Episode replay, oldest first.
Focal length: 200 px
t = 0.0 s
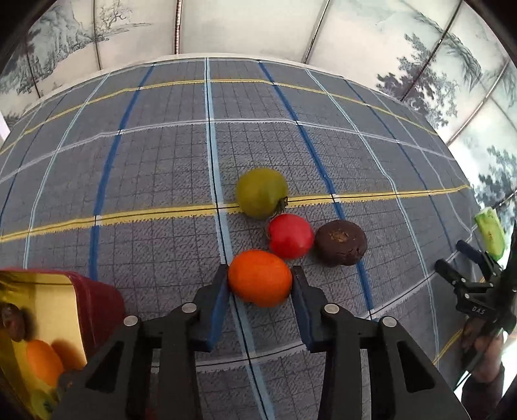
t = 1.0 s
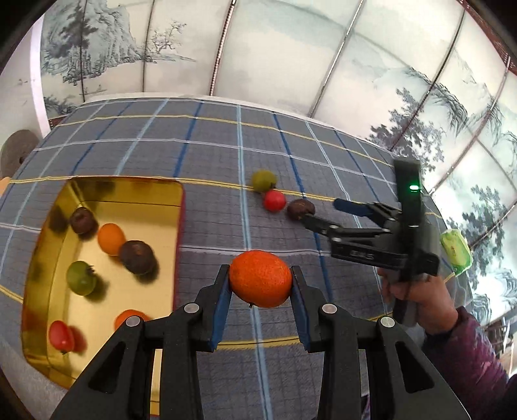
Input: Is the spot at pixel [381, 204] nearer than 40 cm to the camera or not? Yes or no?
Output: Yes.
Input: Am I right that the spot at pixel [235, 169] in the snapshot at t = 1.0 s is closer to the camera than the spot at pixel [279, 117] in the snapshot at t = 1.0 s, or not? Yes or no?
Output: Yes.
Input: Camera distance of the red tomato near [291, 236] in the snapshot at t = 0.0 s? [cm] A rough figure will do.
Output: 12
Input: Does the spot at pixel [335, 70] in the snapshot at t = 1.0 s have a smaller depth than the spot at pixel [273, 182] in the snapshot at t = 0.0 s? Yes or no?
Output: No.
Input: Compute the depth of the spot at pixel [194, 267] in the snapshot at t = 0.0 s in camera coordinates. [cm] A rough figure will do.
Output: 12
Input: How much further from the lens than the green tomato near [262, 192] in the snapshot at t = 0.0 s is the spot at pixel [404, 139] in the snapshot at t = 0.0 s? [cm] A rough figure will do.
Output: 16
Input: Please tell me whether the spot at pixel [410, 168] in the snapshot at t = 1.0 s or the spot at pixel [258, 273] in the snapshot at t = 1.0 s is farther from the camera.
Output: spot at pixel [410, 168] in the snapshot at t = 1.0 s
